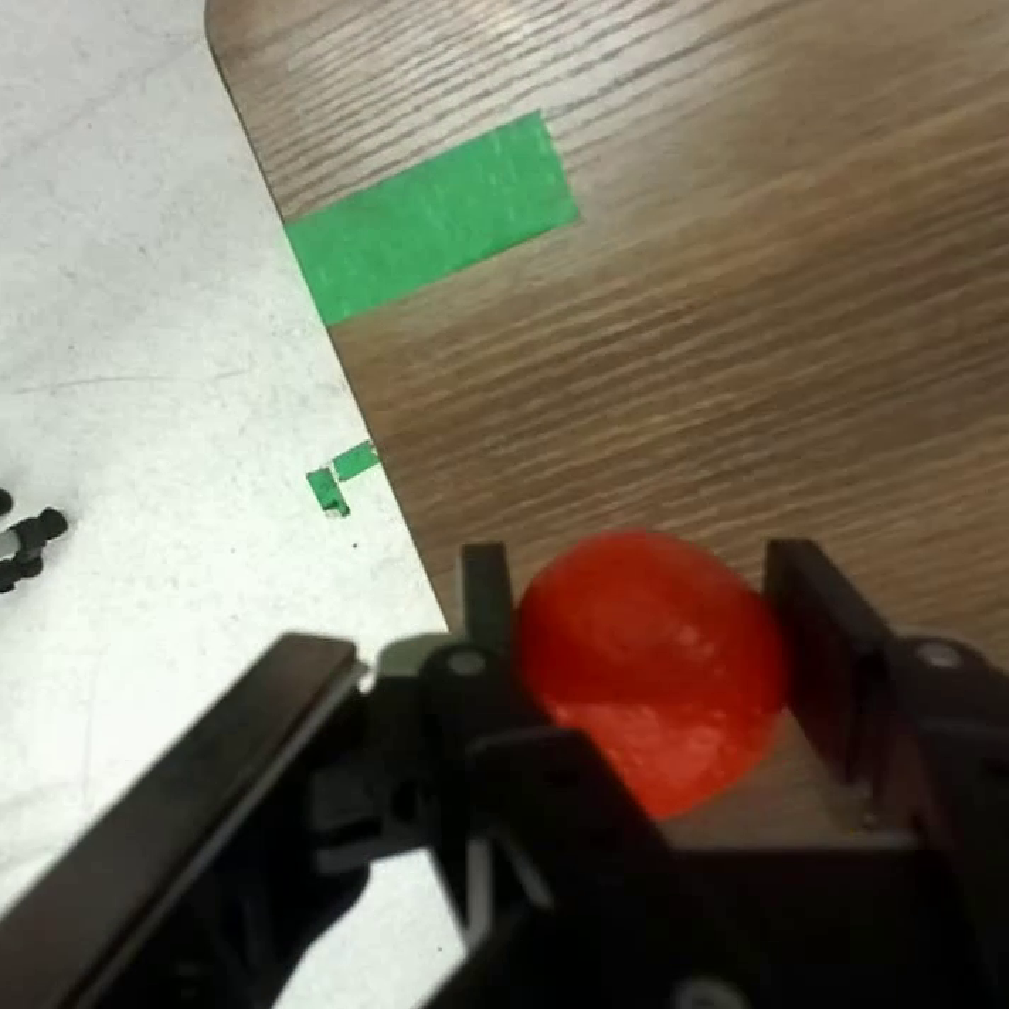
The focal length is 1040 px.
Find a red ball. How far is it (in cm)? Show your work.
Position in the image: (649, 683)
Edges: (557, 557), (760, 760)
Apparent size = √((760 - 557)² + (760 - 557)²) = 287 px
Physical size ≈ 4.2 cm
Distance = focal length · physical size / apparent size = 1040 · 4.2 / 287 = 15.2 cm
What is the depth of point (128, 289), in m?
0.91
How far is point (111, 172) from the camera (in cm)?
89.6
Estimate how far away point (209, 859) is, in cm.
9.1
